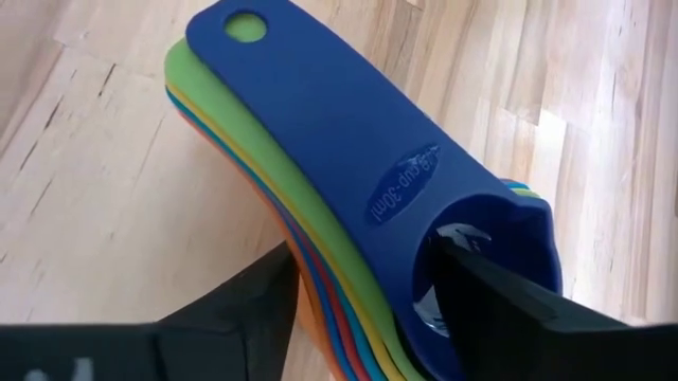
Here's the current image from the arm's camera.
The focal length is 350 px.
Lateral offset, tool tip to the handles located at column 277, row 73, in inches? left by 0.9 in
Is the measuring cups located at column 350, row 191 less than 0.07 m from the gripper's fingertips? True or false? true
